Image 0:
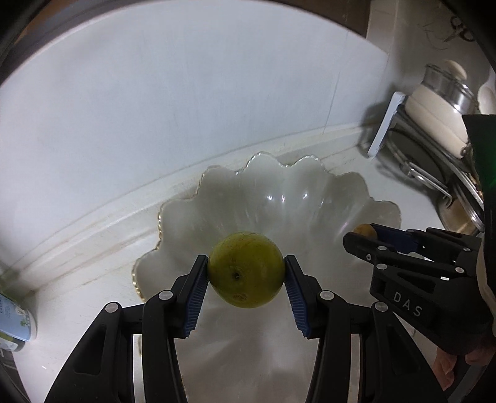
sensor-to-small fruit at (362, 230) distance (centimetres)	14.7
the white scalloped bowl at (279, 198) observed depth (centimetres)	22.7
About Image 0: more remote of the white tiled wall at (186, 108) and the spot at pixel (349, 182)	spot at pixel (349, 182)
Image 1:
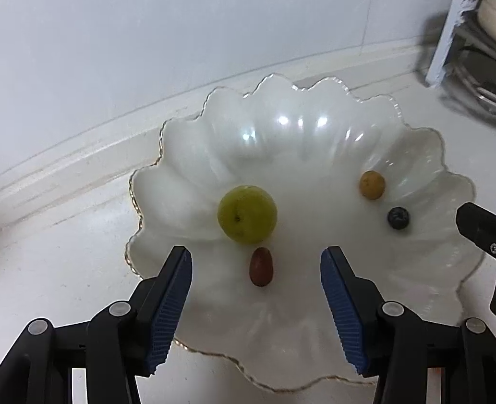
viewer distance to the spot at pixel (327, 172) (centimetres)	29.4
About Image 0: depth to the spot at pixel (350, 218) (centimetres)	21.2
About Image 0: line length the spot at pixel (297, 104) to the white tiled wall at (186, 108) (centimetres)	15.3
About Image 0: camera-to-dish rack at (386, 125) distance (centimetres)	26.6
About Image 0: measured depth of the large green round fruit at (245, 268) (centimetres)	9.7
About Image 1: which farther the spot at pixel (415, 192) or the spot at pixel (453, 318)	spot at pixel (415, 192)
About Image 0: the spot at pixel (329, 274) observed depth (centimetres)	19.5
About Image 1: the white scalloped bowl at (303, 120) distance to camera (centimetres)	29.8
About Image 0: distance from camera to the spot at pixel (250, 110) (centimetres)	19.9
